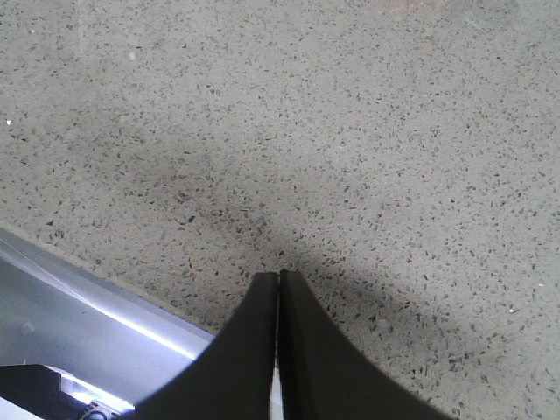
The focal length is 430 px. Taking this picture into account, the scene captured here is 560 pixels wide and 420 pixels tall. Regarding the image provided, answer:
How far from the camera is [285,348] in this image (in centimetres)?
8.0

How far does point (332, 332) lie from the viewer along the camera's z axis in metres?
0.080

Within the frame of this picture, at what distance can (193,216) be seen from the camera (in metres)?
0.210

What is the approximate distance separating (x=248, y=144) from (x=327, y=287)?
86 mm

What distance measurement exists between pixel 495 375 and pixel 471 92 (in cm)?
15.8

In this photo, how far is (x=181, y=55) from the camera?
0.253 metres

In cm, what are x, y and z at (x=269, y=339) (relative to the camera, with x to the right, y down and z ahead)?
(-0.2, 2.6, 8.1)

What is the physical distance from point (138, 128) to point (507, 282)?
0.656ft

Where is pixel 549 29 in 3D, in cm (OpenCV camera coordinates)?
(18.2, -11.4, 28.9)

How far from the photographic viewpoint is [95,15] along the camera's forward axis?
0.858ft

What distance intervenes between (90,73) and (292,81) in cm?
11.3

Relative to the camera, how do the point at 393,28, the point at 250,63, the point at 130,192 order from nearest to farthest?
1. the point at 130,192
2. the point at 250,63
3. the point at 393,28

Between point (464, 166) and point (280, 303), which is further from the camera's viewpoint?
point (464, 166)

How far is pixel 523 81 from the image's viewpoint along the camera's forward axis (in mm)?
266

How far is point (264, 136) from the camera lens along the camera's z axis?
0.767 ft

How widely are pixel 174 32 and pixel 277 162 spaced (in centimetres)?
10.7

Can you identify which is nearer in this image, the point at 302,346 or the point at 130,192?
the point at 302,346

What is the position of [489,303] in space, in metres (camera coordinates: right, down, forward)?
(0.099, 0.048, 0.202)

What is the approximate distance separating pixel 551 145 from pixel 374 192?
0.111m

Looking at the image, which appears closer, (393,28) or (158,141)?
(158,141)

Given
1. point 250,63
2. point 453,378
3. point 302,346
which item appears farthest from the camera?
point 250,63

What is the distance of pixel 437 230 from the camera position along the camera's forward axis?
8.51 inches

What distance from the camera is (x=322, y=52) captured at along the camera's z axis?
26.4 centimetres
